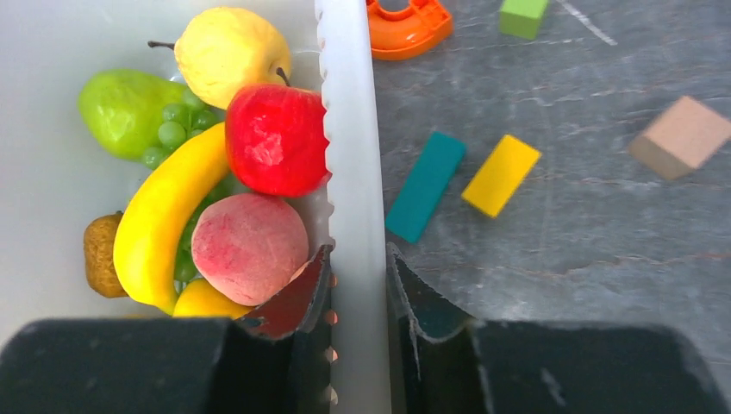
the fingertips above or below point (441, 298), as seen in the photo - Above.
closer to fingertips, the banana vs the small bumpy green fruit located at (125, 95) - The banana.
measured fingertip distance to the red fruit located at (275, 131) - 7 centimetres.
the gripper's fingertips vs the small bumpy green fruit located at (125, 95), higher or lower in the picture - Lower.
